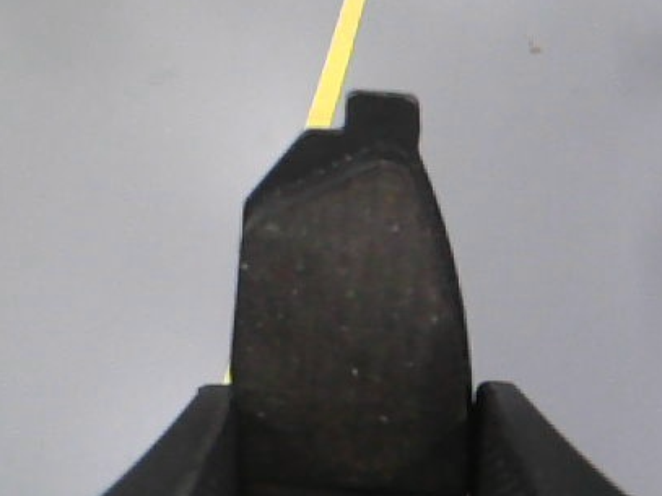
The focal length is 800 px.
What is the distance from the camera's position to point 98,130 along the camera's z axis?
1685 mm

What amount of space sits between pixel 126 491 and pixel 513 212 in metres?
1.429

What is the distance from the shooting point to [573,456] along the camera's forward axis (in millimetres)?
94

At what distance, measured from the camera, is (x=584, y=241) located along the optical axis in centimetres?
138.2

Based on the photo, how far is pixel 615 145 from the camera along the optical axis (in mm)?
1537

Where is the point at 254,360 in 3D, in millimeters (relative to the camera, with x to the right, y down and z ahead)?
(-9, 14, 101)

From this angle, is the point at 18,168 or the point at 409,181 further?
the point at 18,168

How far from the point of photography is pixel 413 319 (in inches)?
4.31

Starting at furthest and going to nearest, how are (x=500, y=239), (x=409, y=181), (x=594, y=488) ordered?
(x=500, y=239)
(x=409, y=181)
(x=594, y=488)

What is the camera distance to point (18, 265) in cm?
153.1

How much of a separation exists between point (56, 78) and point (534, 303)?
1048 millimetres

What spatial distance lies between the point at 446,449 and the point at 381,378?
0.042ft

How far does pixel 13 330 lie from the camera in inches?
57.34

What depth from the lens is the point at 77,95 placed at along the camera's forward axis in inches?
65.89

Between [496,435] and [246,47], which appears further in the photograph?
[246,47]

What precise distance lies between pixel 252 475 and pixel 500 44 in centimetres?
176.5

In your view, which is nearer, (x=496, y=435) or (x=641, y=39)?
(x=496, y=435)

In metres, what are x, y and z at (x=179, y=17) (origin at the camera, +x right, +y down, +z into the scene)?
(-0.340, -0.522, 1.826)

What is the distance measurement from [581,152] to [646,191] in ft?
0.458

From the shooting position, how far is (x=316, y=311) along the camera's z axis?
10.2 centimetres

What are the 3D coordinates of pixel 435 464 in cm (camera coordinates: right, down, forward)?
(1.3, 2.8, 10.3)

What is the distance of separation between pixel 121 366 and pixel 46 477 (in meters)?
0.212

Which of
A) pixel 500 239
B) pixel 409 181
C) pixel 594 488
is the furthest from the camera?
pixel 500 239
